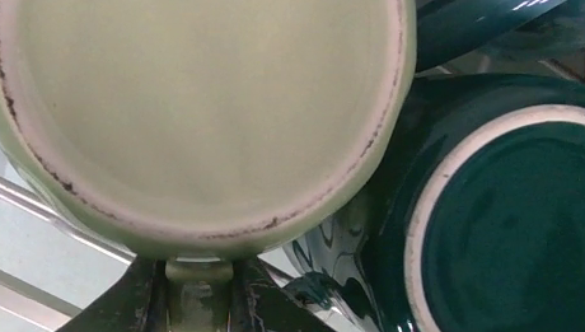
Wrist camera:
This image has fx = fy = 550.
the surface at (497, 261) → the surface at (305, 129) length ... 0.065 metres.
depth at the surface at (385, 218) ... 0.129 metres.
distance the surface at (140, 185) to the surface at (276, 182) ... 0.024 metres.
the surface at (305, 129) camera range ... 0.100 metres.
which nearer the surface at (497, 261) vs the surface at (15, 82) ... The surface at (15, 82).
distance camera to the surface at (276, 182) ... 0.099 metres.
straight-line distance the surface at (15, 82) to the surface at (385, 218) ... 0.084 metres.
